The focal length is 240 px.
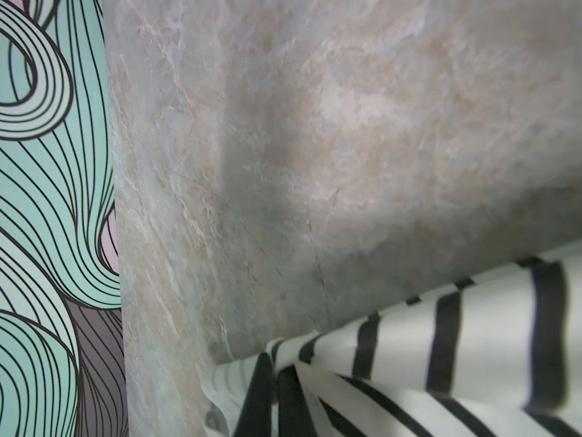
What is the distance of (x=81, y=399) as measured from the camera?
1.113 ft

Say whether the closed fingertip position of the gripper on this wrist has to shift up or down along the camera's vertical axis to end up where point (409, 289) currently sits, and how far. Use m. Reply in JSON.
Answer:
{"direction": "up", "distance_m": 0.023}

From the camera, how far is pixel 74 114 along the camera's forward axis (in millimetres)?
247

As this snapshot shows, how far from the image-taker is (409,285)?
112mm

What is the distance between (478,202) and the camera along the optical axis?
0.312 feet

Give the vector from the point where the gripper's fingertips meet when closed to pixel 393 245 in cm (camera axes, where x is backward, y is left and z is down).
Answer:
(-2.1, -5.4, -4.1)

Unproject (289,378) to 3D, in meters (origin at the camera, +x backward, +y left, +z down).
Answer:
(-0.077, 0.001, 0.047)

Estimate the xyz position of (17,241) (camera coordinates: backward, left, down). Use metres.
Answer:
(-0.240, 0.297, 0.023)

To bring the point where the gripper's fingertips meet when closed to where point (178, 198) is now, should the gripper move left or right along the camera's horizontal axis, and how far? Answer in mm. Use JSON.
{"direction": "left", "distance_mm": 88}

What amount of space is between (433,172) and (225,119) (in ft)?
0.401

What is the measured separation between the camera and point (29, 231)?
0.245 m

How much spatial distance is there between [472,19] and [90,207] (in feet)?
1.201

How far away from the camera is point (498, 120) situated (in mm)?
89

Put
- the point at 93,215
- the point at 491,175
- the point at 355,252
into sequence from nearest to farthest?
the point at 491,175 < the point at 355,252 < the point at 93,215

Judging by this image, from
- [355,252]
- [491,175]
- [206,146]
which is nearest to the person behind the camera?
[491,175]

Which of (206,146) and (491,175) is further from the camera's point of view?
(206,146)

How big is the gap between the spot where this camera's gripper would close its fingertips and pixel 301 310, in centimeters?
5.7

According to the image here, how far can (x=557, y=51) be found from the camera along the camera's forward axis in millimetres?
80

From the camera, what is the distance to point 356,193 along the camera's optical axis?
11.9 cm

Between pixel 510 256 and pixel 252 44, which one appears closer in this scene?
pixel 510 256

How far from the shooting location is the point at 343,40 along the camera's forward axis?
0.112 meters

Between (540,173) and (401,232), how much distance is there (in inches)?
1.77

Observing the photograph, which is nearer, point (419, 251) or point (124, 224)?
point (419, 251)

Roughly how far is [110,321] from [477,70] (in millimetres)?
460

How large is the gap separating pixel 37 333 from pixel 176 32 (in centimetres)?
36.2

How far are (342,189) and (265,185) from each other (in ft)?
0.160

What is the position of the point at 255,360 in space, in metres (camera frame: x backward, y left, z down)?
(-0.172, 0.026, 0.095)
